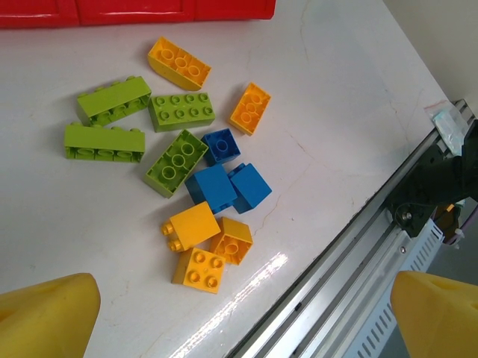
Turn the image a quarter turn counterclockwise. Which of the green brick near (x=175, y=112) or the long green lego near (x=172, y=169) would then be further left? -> the green brick
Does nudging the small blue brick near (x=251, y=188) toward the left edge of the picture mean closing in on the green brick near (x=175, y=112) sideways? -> yes
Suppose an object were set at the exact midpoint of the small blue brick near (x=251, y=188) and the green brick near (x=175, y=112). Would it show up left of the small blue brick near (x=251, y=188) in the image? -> yes
